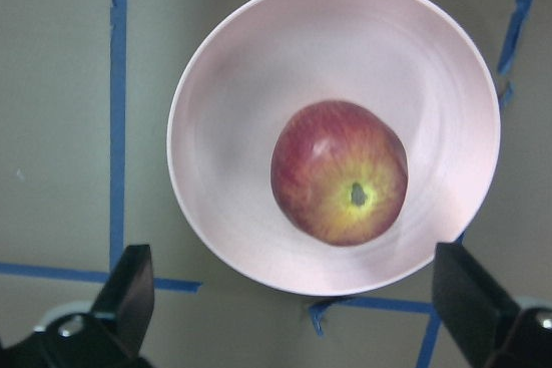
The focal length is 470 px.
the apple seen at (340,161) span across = 7.4 cm.
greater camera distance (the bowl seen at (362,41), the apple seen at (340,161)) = The bowl.
